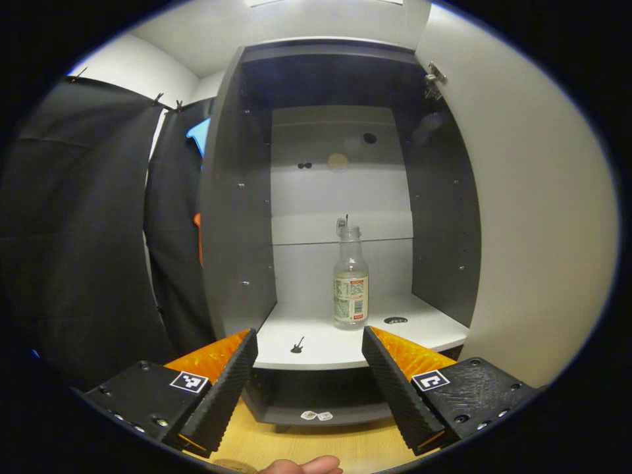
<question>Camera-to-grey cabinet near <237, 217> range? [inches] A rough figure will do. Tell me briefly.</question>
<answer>Looks like 11 inches.</answer>
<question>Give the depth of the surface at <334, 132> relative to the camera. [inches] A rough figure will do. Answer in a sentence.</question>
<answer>The surface at <334, 132> sits about 19 inches away.</answer>
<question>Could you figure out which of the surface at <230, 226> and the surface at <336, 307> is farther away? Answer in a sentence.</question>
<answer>That would be the surface at <336, 307>.</answer>
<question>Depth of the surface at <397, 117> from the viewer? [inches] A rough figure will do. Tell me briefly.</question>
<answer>18 inches, roughly.</answer>
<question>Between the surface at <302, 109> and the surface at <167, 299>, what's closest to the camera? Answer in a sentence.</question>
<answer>The surface at <302, 109> is closer.</answer>
